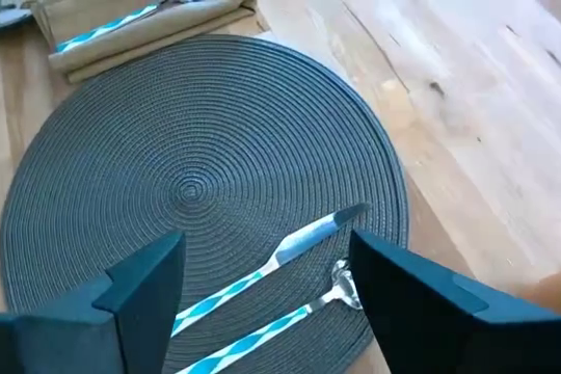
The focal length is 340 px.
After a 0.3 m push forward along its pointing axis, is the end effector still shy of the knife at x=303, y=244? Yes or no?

No

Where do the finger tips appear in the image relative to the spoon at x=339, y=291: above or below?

Above

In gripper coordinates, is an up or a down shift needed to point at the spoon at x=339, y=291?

Down

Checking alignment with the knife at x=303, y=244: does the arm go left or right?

Right

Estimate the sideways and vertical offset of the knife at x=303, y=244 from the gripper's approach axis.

0.042 m right, 0.087 m down

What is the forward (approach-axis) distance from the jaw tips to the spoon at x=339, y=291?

Around 0.121 m

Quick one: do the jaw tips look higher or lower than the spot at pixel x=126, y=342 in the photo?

Higher

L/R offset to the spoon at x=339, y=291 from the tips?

0.067 m right

